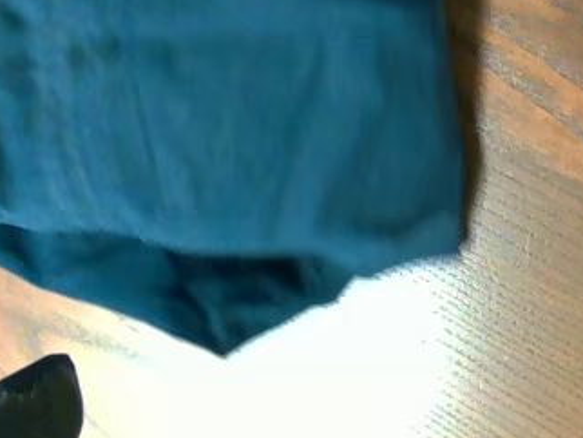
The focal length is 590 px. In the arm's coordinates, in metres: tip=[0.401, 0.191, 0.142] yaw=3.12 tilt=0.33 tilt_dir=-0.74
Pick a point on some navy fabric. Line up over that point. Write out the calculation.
Navy fabric: at (156, 118)
Where the gripper would land: (458, 198)
Error right in the picture ≈ -0.114 m
Error up in the picture ≈ 0.030 m
Picture right, in the arm's axes = (cos(yaw), sin(yaw)) = (cos(3.12), sin(3.12)) = (-1.000, 0.022)
Picture up, in the arm's axes = (-sin(yaw), cos(yaw)) = (-0.022, -1.000)
Move = error right × picture right + error up × picture up = -0.114 × (-1.000, 0.022) + 0.030 × (-0.022, -1.000) = (0.113, -0.033) m
Goal = tip + move = (0.401, 0.191) + (0.113, -0.033) = (0.514, 0.158) m
Length of the move = √(0.113² + (-0.033)²) = 0.118 m
Lined up before the move (within 0.02 m)? 0.118 ≥ 0.02, so no
